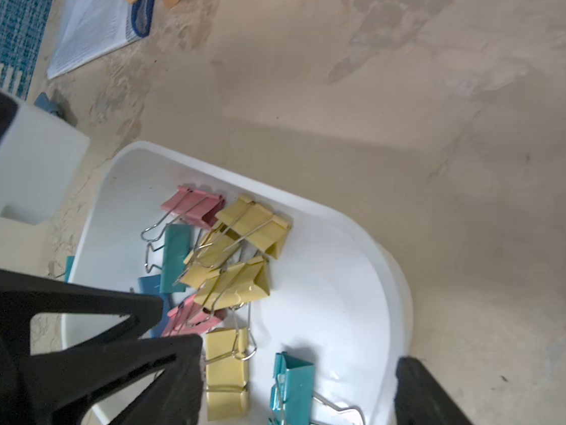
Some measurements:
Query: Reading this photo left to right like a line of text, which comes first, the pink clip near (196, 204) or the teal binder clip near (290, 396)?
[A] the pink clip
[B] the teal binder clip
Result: A
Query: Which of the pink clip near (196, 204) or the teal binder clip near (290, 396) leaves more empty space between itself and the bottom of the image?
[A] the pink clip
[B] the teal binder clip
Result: A
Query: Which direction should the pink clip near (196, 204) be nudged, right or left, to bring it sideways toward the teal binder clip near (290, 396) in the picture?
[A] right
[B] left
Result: A
